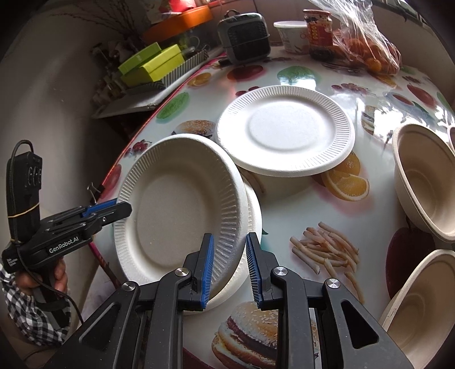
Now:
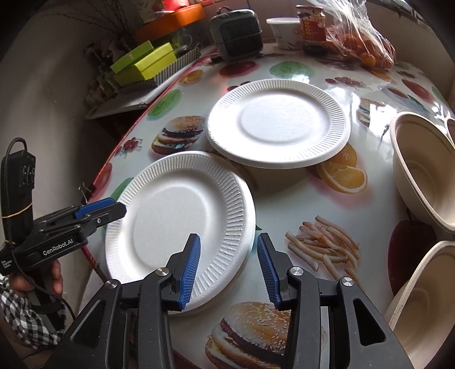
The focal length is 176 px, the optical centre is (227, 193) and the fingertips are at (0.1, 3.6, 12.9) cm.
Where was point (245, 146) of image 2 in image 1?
[254, 153]
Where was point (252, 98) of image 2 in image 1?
[261, 104]
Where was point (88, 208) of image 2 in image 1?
[96, 208]
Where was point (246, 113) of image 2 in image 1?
[254, 119]
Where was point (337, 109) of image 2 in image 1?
[343, 118]
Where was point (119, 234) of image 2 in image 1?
[125, 233]
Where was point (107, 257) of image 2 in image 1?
[119, 257]
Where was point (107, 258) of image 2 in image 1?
[119, 258]
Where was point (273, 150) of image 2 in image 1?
[281, 158]
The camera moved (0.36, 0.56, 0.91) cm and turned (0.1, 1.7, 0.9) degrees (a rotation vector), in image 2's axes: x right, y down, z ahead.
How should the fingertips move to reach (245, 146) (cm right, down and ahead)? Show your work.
In image 1: (254, 153)
Lens distortion: small
With the camera's turn undone = (254, 153) rotated by (-0.1, -1.7, -0.9) degrees = (248, 153)
Disparity in y = 153 - 146 = 7 px, too small to triangulate
Estimated depth ~ 17.8 cm
Right of the camera ~ 2.0 cm
Down from the camera ~ -4.9 cm
From the fingertips = (right, down, depth) - fingertips = (2.0, -4.9, 17.8) - (0.1, 3.6, 12.9) = (1.9, -8.5, 4.9) cm
Would the fingertips close on that exact spot? no
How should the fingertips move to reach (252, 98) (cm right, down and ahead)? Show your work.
In image 1: (261, 104)
Lens distortion: too large to triangulate
Estimated depth ~ 22.4 cm
Right of the camera ~ 3.7 cm
Down from the camera ~ -13.7 cm
From the fingertips = (right, down, depth) - fingertips = (3.7, -13.7, 22.4) - (0.1, 3.6, 12.9) = (3.6, -17.3, 9.5) cm
Would the fingertips close on that exact spot? no
